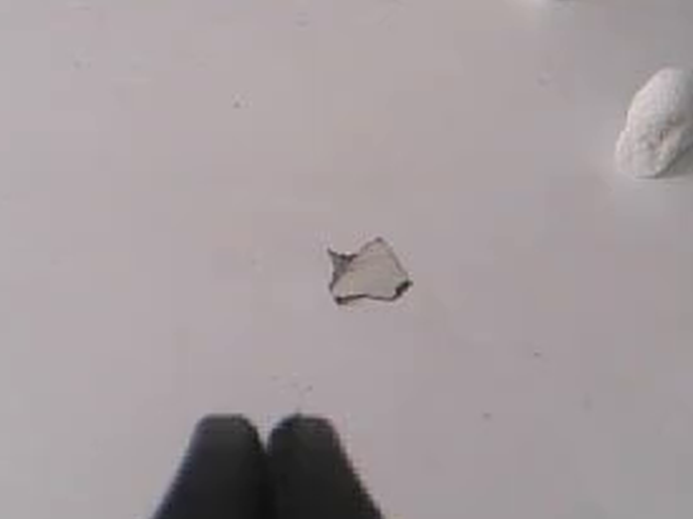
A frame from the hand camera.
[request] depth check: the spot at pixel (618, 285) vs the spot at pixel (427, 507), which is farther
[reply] That would be the spot at pixel (618, 285).
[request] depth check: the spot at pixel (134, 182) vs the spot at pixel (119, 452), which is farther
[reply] That would be the spot at pixel (134, 182).
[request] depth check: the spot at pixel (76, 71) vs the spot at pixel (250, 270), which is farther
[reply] That would be the spot at pixel (76, 71).
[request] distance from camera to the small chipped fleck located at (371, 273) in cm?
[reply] Maybe 32.1 centimeters.
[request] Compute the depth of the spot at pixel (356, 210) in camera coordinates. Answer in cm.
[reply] I'd estimate 33.8 centimeters.
